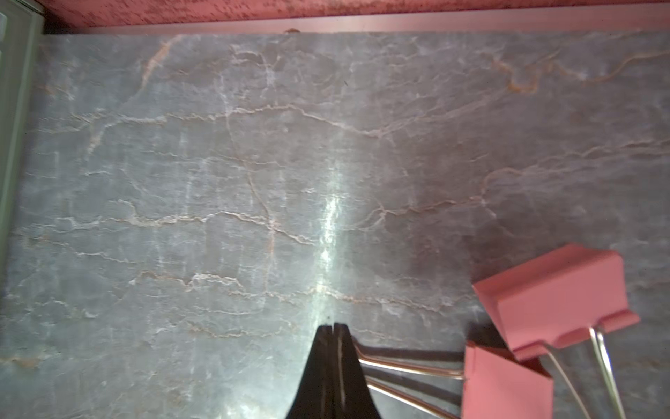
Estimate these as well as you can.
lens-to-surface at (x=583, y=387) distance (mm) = 112
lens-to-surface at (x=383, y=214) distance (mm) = 137
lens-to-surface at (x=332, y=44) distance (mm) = 153
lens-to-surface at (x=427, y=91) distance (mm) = 138
